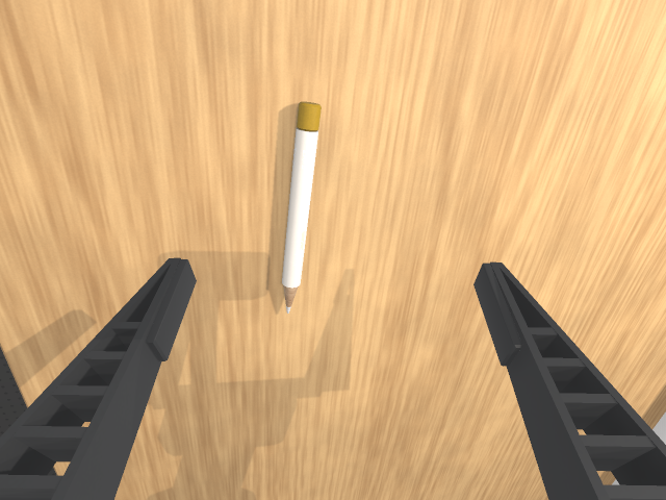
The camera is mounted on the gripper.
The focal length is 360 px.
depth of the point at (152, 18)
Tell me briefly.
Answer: Approximately 153 mm.
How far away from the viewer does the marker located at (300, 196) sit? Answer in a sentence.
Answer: The marker located at (300, 196) sits about 195 mm away.
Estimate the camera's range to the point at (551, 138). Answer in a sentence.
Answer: The camera is 233 mm from the point at (551, 138).
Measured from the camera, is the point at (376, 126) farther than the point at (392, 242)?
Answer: no
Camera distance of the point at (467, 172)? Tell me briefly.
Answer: 229 mm, roughly.
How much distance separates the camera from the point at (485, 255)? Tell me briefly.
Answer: Looks like 266 mm.
